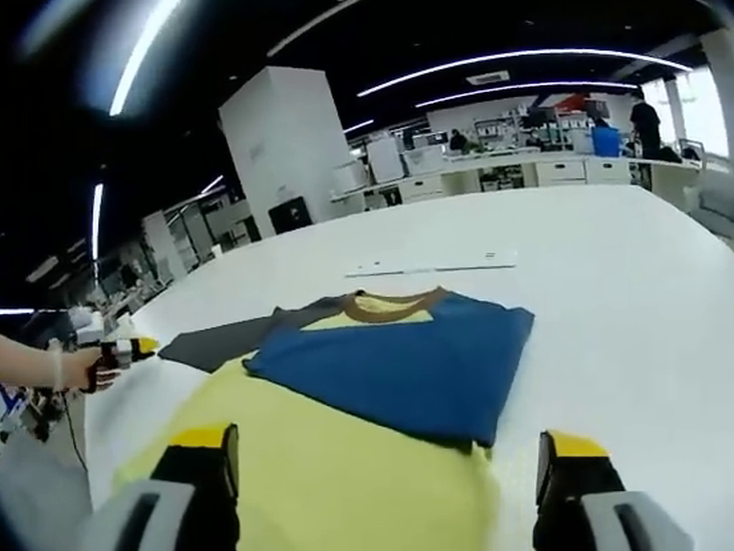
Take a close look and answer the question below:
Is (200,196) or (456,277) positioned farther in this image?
(200,196)

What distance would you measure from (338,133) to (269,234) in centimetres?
145.3

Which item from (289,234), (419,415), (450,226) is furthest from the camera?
(289,234)

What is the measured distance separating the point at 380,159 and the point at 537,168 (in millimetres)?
1291

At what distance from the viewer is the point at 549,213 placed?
0.51 metres

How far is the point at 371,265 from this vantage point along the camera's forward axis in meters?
0.51

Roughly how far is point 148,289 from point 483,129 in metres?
7.55

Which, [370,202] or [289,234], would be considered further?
[370,202]

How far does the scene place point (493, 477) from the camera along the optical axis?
0.12 m

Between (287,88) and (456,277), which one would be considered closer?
(456,277)

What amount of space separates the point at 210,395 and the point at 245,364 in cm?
6.1

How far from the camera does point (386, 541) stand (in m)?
0.10

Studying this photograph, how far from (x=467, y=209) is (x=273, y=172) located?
100.84 inches

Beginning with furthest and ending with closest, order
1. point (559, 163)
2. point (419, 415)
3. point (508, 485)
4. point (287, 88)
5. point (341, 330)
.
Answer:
point (287, 88), point (559, 163), point (341, 330), point (419, 415), point (508, 485)

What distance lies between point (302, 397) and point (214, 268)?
1209mm

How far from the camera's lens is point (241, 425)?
22.0 centimetres

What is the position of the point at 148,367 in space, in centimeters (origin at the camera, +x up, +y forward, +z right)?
(-17.4, 42.1, -45.0)

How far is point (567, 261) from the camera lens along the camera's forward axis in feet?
1.01

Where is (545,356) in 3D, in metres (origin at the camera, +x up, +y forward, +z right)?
(-0.063, 0.189, 0.145)

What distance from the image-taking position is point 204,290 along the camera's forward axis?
84.0cm

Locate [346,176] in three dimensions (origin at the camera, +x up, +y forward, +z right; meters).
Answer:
(0.929, 2.515, -0.199)

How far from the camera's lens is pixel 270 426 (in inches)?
8.33

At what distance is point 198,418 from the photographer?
244 millimetres
